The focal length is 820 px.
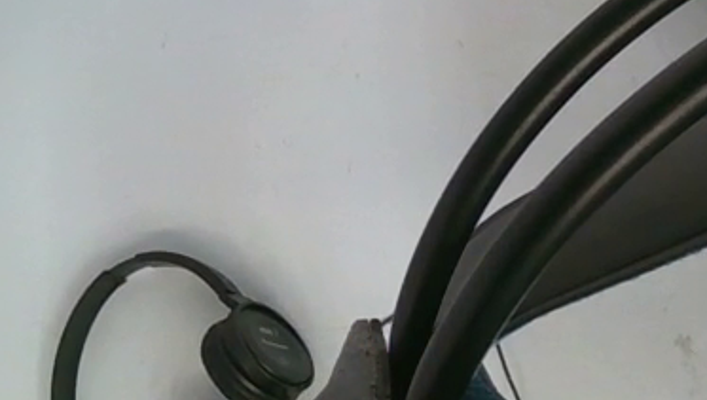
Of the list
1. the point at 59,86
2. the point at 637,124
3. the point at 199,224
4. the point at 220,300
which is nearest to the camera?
the point at 637,124

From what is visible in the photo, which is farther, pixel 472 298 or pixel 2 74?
pixel 2 74

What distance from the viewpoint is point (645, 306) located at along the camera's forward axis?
0.50 meters

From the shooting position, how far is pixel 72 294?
585 millimetres

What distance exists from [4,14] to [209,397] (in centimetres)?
34.5

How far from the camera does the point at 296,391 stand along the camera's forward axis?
50.2 centimetres

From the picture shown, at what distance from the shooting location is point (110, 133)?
2.016 feet

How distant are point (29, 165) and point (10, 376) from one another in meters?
0.15

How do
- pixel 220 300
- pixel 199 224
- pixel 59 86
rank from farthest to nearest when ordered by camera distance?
pixel 59 86
pixel 199 224
pixel 220 300

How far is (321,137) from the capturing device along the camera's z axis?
0.58 m

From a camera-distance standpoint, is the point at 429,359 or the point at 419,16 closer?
the point at 429,359

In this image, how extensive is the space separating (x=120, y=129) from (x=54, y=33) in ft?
0.34

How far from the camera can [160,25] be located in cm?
63.1

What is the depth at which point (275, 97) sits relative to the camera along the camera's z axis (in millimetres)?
594

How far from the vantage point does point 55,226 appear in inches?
23.72

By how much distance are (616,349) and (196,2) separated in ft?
1.29

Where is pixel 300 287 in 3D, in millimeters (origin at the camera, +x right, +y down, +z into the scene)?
(-34, 59, 551)

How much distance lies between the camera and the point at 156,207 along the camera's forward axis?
590mm

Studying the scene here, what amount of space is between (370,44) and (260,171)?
12.0 centimetres

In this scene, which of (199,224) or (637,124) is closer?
(637,124)

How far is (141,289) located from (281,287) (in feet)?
0.33

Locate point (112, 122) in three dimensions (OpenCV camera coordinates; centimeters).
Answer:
(-17.4, -5.6, 61.7)

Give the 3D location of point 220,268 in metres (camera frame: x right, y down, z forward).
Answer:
(-0.089, 0.047, 0.567)
